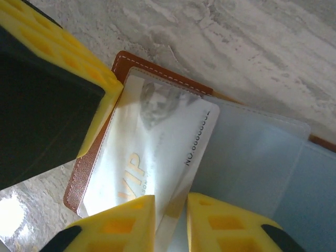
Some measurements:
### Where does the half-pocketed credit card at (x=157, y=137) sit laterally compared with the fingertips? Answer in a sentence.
My estimate is 6 mm left.

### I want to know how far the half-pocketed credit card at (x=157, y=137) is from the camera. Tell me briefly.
Somewhere near 97 mm.

